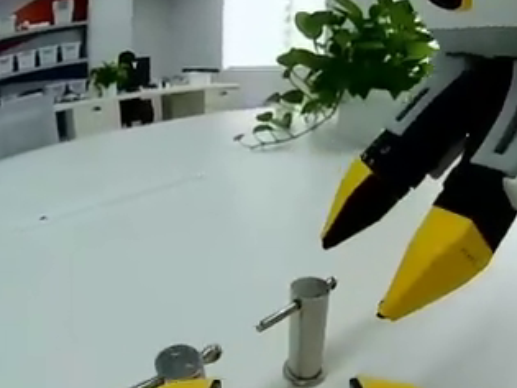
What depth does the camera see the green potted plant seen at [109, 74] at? 273.3 centimeters
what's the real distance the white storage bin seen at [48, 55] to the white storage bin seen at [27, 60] 32.1 centimeters
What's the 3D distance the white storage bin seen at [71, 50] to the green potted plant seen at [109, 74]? 195.5 centimeters
